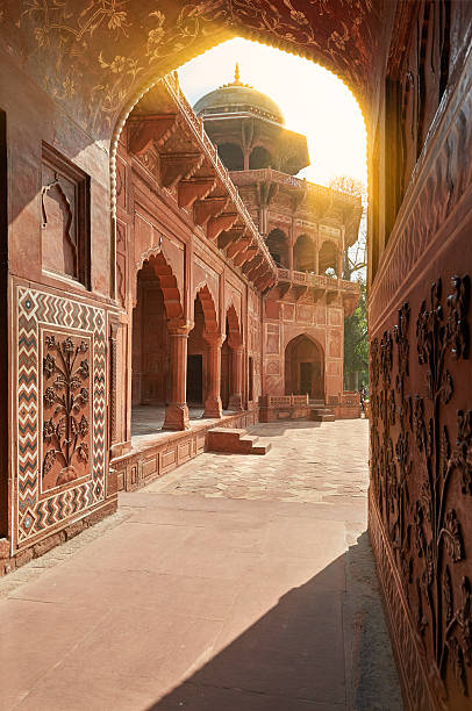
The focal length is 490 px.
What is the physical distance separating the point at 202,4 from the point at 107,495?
3821 millimetres

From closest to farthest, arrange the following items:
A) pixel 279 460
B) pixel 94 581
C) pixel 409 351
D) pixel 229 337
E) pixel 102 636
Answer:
pixel 409 351
pixel 102 636
pixel 94 581
pixel 279 460
pixel 229 337

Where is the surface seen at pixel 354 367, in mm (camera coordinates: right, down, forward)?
(6441, 666, 26969)

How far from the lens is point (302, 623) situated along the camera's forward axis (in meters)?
2.12

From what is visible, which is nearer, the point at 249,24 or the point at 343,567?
the point at 343,567

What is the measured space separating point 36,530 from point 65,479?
1.37 ft

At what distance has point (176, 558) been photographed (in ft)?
9.34

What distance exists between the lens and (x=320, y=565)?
2770 millimetres

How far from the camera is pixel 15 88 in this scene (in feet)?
9.36

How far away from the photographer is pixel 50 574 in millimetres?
2658

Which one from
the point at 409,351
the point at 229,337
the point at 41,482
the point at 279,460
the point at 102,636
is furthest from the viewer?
the point at 229,337

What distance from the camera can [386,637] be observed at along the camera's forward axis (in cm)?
199

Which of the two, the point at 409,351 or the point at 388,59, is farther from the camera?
the point at 388,59

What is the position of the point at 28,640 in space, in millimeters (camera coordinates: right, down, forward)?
(-828, 1139, 1972)

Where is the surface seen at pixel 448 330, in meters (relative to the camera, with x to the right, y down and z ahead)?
(0.44, -0.05, 1.01)

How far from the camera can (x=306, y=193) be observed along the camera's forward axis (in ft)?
58.9

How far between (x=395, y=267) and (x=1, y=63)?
2.46 metres

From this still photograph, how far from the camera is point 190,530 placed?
3344mm

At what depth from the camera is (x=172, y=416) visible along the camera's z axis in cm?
882

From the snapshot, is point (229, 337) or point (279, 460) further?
point (229, 337)

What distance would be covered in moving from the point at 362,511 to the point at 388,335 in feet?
7.30

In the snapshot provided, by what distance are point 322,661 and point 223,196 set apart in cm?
835

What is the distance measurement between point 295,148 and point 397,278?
19.8 meters
